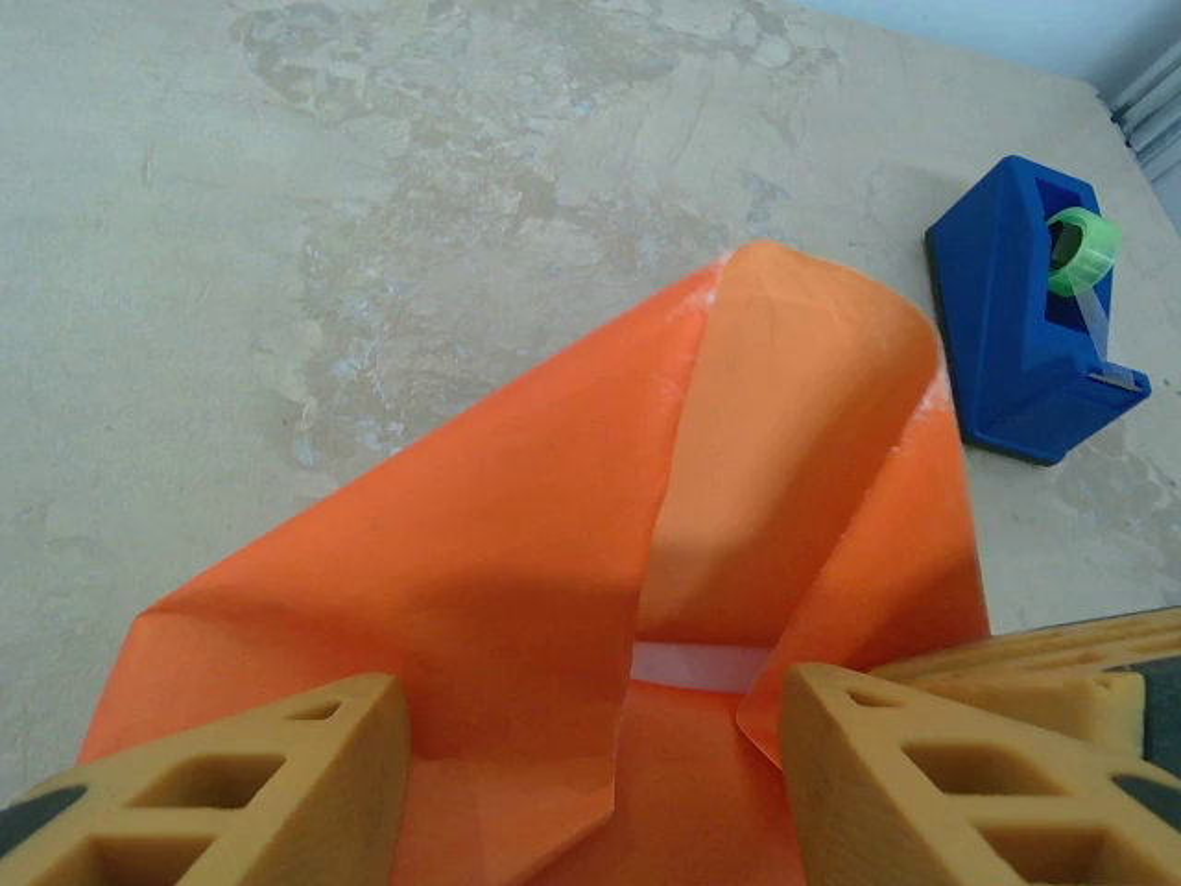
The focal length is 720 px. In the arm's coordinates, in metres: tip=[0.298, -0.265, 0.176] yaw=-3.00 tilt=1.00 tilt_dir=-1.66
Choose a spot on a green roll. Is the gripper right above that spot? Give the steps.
Green roll: pixel (1082, 246)
Going straight down, the gripper lands at: (582, 703)
Gap right in the image ≈ 0.288 m
Gap up in the image ≈ 0.241 m
Image right, in the arm's axes = (cos(yaw), sin(yaw)) = (cos(-3.00), sin(-3.00)) = (-0.990, -0.141)
Image up, in the arm's axes = (-sin(yaw), cos(yaw)) = (0.141, -0.990)
Move = gap right × image right + gap up × image up = 0.288 × (-0.990, -0.141) + 0.241 × (0.141, -0.990) = (-0.251, -0.279) m
Goal = tip + move = (0.298, -0.265) + (-0.251, -0.279) = (0.047, -0.544) m
Length of the move = √((-0.251)² + (-0.279)²) = 0.375 m
Lined up (within 0.02 m)? 0.375 ≥ 0.02, so no
